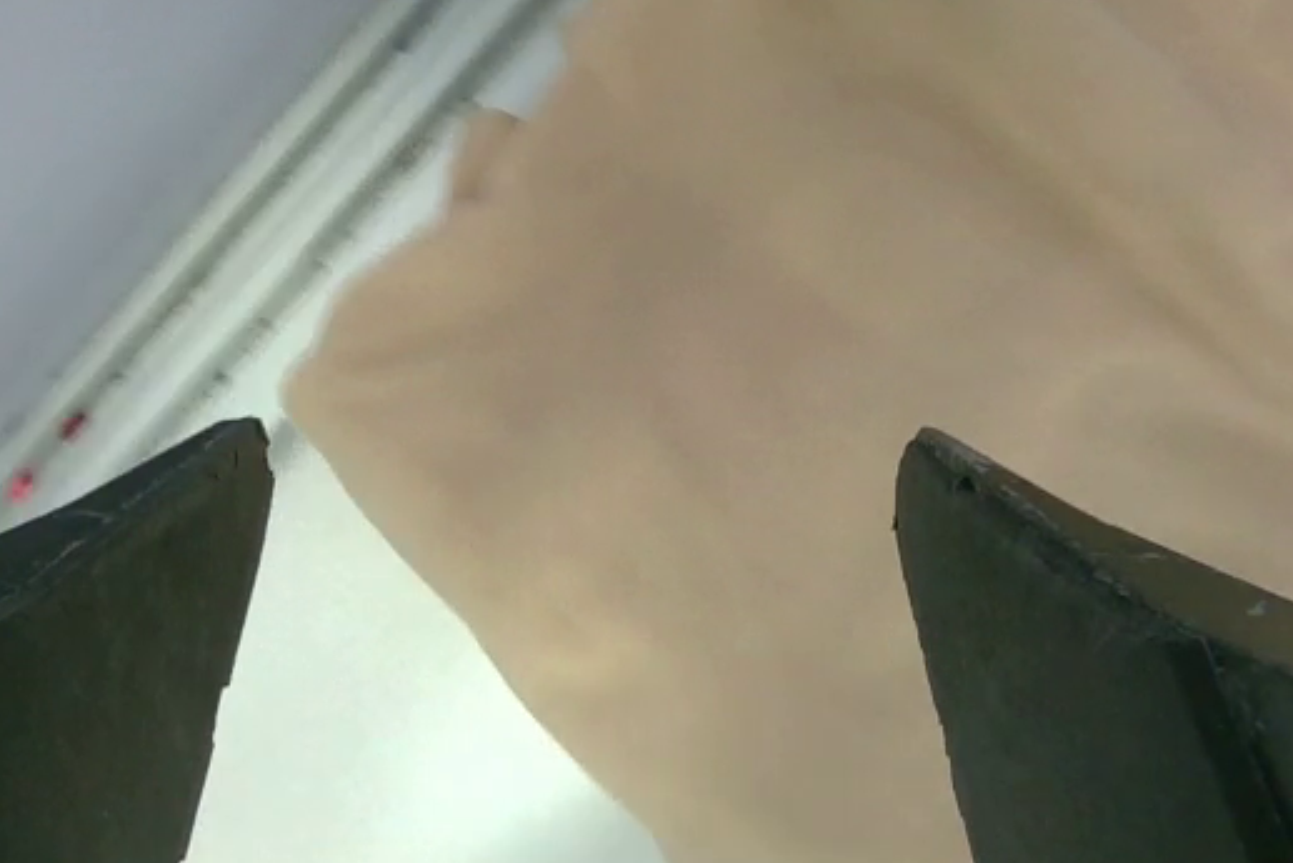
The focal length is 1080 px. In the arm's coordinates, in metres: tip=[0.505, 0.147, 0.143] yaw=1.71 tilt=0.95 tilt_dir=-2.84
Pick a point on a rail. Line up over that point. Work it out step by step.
Rail: at (318, 256)
Spot straight below the gripper: (676, 429)
Gap right in the picture ≈ -0.103 m
Gap up in the picture ≈ 0.047 m
Picture right, in the arm's axes = (cos(yaw), sin(yaw)) = (cos(1.71), sin(1.71)) = (-0.139, 0.990)
Picture up, in the arm's axes = (-sin(yaw), cos(yaw)) = (-0.990, -0.139)
Move = gap right · picture right + gap up · picture up = -0.103 · (-0.139, 0.990) + 0.047 · (-0.990, -0.139) = (-0.032, -0.109) m
Goal = tip + move = (0.505, 0.147) + (-0.032, -0.109) = (0.473, 0.038) m
Distance to move = √((-0.032)² + (-0.109)²) = 0.114 m
Lined up before moving (within 0.02 m)? 0.114 ≥ 0.02, so no
